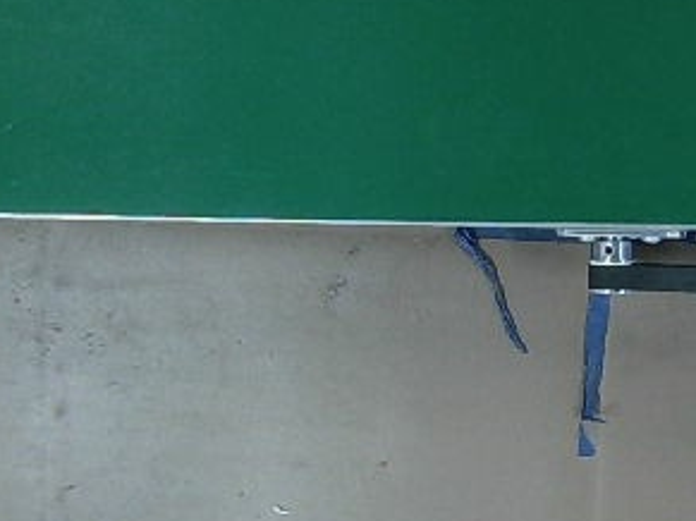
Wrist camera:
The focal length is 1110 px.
* **camera range to the spot at pixel [510, 438]:** 496 millimeters
* **depth of the spot at pixel [27, 359]:** 531 millimeters
* **depth at the spot at pixel [524, 264]:** 491 millimeters
* **the spot at pixel [510, 438] / the spot at pixel [27, 359] distance:** 225 millimeters
* **the spot at pixel [3, 17] camera depth:** 450 millimeters
* **camera-to-spot at pixel [72, 440] distance:** 530 millimeters
* **camera-to-spot at pixel [548, 68] distance:** 416 millimeters
